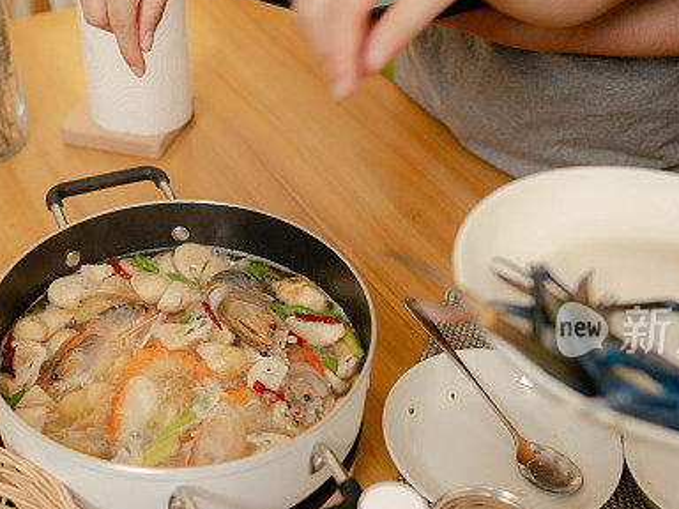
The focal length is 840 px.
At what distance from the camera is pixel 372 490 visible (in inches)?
22.6

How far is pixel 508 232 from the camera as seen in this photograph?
0.67m

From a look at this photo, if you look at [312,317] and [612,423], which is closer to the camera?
[612,423]

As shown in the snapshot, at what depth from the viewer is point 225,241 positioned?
1011 millimetres

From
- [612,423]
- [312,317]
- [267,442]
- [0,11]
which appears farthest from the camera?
[0,11]

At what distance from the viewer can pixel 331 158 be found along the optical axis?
143 cm

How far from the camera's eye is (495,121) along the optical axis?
1438mm

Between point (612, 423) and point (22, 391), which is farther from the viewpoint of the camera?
point (22, 391)

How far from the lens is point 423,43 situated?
152 cm

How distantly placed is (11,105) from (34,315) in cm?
59

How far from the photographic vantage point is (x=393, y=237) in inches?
50.6

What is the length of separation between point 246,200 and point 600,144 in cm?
57

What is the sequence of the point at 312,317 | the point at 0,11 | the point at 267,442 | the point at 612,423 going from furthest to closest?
the point at 0,11 > the point at 312,317 > the point at 267,442 > the point at 612,423

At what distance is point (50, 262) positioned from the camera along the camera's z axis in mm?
937

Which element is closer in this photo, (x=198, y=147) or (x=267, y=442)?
(x=267, y=442)

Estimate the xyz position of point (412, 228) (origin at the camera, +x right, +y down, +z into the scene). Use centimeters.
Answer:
(11, -4, 130)

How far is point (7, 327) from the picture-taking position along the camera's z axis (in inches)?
34.8

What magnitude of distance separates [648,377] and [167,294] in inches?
22.5

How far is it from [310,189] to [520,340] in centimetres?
84

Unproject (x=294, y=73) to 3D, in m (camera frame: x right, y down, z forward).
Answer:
(-0.09, -0.34, 1.63)

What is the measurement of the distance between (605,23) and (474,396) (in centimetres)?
58

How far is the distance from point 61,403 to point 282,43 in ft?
3.46

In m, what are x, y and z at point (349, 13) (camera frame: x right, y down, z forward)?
(0.01, -0.20, 0.74)
